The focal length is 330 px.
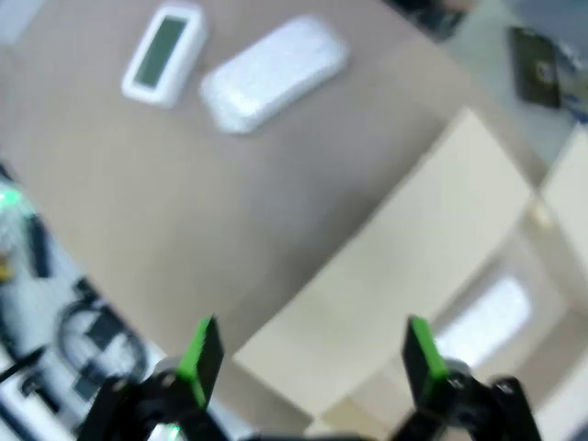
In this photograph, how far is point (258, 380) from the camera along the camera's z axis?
0.446 metres

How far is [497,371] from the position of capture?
1.385 feet

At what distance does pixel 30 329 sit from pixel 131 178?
1.964ft

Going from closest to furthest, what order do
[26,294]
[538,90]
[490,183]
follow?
1. [490,183]
2. [26,294]
3. [538,90]

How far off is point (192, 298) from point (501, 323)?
41.5cm

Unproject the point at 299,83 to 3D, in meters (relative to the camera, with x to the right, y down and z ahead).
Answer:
(0.006, -0.164, 0.352)

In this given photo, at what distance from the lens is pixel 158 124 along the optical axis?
41.6 cm

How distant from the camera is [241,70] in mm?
350

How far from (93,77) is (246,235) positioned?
0.349 meters

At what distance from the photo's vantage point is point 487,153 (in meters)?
0.283

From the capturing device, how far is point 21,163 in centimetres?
43.9

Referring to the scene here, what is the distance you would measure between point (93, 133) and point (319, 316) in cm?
41.3

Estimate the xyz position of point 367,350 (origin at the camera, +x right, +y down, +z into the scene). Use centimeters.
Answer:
(7.4, 12.2, 31.5)

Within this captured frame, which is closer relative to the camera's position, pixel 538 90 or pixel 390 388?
pixel 390 388

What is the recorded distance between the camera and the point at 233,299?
0.435m

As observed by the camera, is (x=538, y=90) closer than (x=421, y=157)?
No

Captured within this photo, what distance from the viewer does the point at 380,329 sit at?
1.019 ft

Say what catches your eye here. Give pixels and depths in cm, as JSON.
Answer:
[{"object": "bare clock", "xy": [162, 55], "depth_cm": 36.0}, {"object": "table", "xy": [273, 72], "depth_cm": 34.9}]
